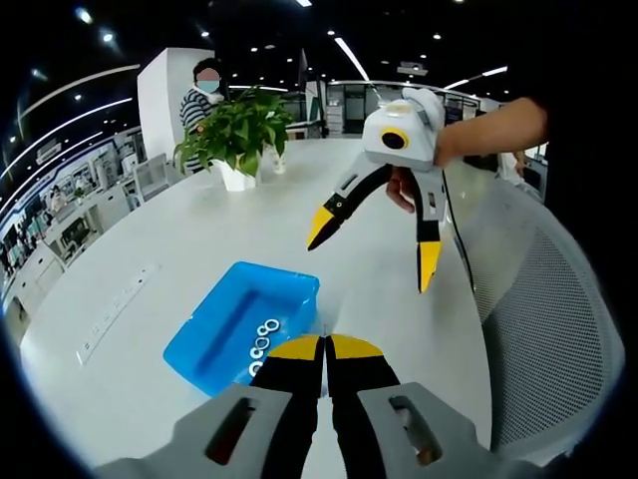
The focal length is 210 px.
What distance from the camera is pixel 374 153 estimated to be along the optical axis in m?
0.208

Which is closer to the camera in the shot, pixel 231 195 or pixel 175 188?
pixel 231 195

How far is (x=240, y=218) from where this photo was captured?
494 mm

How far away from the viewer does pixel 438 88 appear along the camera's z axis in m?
4.067

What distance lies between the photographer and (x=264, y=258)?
1.175ft

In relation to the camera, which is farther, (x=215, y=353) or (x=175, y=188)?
(x=175, y=188)

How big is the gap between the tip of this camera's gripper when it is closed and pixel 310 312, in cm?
11.8

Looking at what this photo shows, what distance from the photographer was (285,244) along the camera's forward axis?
390 millimetres

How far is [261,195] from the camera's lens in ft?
2.016

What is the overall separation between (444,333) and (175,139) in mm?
3404

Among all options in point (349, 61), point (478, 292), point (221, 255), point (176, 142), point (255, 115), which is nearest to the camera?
point (478, 292)

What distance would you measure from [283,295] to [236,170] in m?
0.517

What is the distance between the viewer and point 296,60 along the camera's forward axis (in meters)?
3.648

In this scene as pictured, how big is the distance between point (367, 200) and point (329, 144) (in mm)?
1028

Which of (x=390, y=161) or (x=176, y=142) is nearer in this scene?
(x=390, y=161)

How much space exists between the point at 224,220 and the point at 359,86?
6.426 m

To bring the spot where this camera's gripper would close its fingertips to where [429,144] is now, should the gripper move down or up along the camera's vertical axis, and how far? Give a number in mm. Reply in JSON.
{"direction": "up", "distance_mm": 150}

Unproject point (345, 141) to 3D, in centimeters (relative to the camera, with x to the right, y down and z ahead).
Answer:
(17.2, -74.9, 146.9)

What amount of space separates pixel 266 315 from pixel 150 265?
32.6cm

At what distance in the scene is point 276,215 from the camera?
49.5 cm

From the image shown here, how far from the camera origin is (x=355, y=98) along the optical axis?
5173mm

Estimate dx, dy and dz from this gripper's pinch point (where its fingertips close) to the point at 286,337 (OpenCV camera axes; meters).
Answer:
(-0.046, 0.057, 0.111)

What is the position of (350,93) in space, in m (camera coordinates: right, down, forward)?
(0.820, -4.351, 5.120)

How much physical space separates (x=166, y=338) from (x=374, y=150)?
14.21 inches

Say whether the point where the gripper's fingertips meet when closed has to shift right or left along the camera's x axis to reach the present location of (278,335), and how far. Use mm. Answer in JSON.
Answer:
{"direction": "left", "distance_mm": 56}

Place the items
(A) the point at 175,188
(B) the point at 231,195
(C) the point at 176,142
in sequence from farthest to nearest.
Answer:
1. (C) the point at 176,142
2. (A) the point at 175,188
3. (B) the point at 231,195

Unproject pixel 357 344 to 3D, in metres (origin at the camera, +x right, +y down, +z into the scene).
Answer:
(0.016, 0.050, 0.091)
